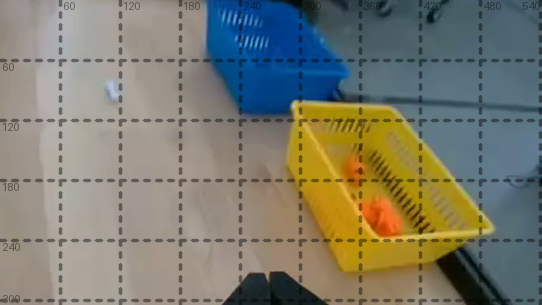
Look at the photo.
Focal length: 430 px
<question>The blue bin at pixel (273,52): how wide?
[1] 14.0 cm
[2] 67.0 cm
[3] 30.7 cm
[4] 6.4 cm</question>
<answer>1</answer>
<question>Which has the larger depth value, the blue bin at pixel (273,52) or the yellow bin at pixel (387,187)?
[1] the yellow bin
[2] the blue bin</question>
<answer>2</answer>
